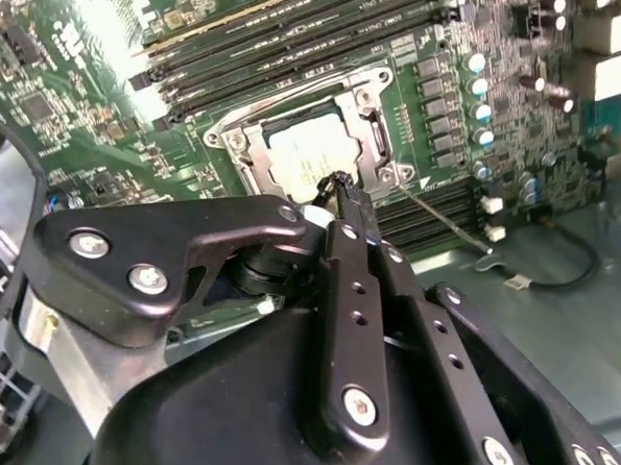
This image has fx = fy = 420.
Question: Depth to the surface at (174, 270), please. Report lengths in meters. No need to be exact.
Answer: The camera is 0.08 m from the surface at (174, 270).

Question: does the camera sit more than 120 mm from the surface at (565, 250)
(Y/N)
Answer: Y

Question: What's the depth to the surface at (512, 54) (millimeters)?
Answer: Depth: 209 mm.

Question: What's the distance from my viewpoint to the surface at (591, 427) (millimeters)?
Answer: It's about 92 mm away.

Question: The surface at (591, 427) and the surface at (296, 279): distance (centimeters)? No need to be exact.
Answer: Roughly 8 cm.

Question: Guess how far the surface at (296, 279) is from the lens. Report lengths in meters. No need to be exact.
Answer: The depth is 0.12 m.

